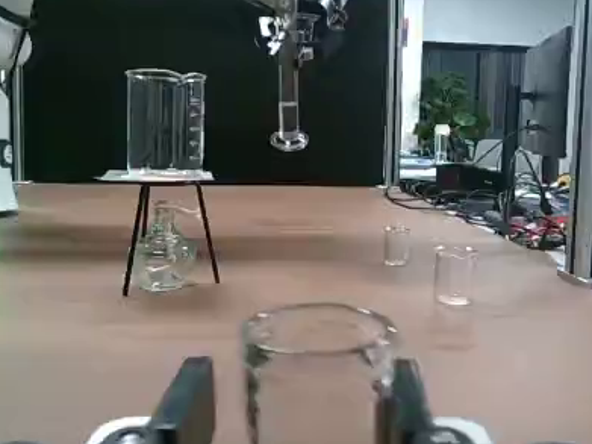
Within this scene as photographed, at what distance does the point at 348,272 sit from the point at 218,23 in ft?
4.121

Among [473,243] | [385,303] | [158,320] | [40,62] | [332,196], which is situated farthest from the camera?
[40,62]

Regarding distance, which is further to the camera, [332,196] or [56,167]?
[56,167]

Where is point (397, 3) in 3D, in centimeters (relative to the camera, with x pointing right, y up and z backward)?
(32.5, 70.0, -181.5)

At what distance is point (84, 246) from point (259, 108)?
102.3 cm

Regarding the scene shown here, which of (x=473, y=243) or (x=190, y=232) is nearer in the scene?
(x=190, y=232)

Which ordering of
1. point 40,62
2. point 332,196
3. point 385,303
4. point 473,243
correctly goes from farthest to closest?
point 40,62, point 332,196, point 473,243, point 385,303

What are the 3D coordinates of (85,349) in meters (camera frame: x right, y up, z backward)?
(-0.175, -0.105, -0.510)

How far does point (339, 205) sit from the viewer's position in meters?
1.458

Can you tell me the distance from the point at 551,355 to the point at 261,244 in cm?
54.5

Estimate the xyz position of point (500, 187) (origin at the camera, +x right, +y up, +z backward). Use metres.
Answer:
(0.522, 0.089, -1.463)

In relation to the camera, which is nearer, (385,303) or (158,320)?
(158,320)

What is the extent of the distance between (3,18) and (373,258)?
83.2 cm

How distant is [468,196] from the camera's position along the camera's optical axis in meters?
1.459

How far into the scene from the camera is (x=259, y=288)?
70.7cm

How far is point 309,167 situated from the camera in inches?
74.24

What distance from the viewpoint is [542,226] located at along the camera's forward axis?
110.7cm

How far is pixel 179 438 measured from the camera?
12.1 centimetres

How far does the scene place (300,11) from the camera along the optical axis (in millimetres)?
814

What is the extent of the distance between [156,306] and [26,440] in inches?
10.44

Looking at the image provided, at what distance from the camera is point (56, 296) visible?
66.2 centimetres

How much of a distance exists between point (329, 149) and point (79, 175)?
2.557ft

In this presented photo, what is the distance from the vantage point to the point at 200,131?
708mm
